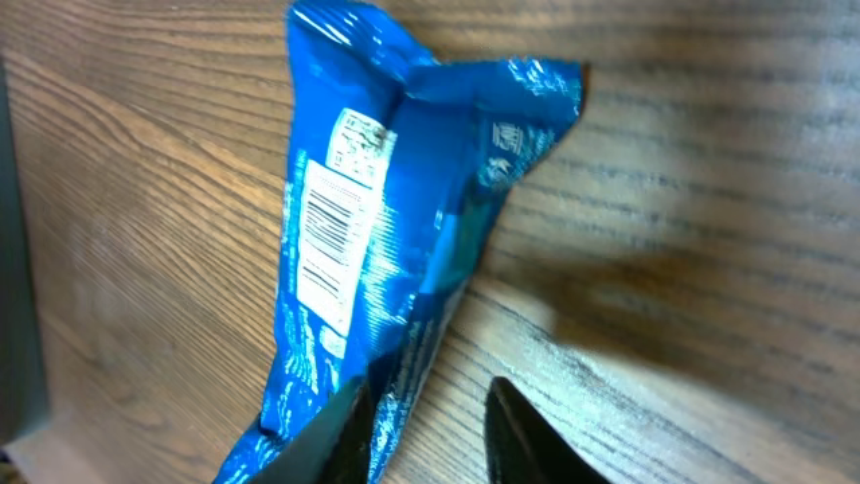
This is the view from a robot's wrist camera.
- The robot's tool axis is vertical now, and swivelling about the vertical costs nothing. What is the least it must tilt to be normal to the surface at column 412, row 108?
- roughly 48 degrees
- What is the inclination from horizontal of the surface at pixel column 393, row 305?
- roughly 6 degrees
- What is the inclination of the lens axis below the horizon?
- roughly 57 degrees
